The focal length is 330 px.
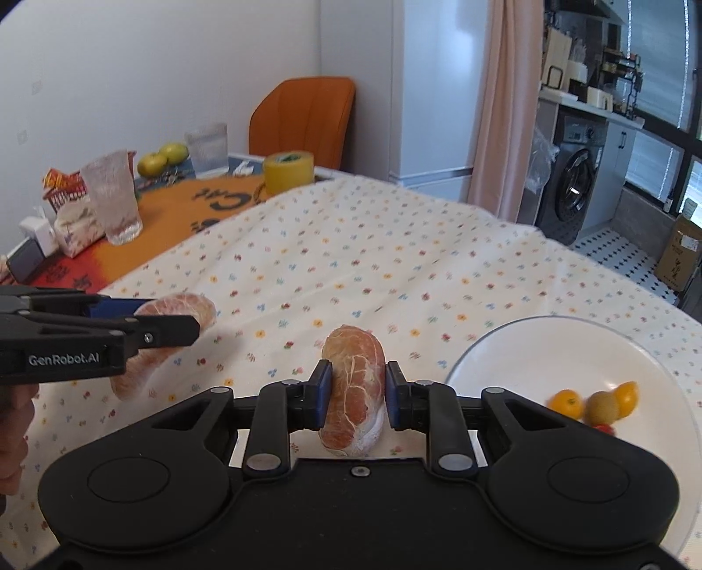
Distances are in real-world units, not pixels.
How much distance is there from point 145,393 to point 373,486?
0.228 metres

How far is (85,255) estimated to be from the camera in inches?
14.43

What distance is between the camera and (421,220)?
40.9 centimetres

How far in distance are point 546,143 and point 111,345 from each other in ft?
4.789

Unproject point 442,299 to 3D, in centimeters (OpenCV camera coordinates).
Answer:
(7.3, 0.8, 28.7)

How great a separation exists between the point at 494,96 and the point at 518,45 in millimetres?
221

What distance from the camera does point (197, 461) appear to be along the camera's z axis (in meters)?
0.052

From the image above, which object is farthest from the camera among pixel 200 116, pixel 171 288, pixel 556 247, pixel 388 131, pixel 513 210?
pixel 513 210

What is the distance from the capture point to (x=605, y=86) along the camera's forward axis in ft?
5.199

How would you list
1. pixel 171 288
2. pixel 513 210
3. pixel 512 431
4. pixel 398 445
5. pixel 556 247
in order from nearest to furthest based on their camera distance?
pixel 512 431 → pixel 398 445 → pixel 171 288 → pixel 556 247 → pixel 513 210

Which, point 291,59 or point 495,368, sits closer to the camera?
point 495,368

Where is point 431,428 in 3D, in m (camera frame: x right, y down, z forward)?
(0.017, 0.033, 0.072)

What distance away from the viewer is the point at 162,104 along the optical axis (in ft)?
2.882

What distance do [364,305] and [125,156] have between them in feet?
1.270

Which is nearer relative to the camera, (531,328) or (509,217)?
(531,328)

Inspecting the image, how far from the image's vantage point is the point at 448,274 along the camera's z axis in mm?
304

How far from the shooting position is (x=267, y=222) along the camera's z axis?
1.219 ft

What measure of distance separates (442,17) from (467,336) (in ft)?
3.053

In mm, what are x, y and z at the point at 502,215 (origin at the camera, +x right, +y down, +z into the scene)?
(549, -289, 1161)

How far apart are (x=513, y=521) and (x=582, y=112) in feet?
5.822

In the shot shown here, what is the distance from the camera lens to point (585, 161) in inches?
53.32

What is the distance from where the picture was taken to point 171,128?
95.1 centimetres

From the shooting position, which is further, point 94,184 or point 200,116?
point 200,116
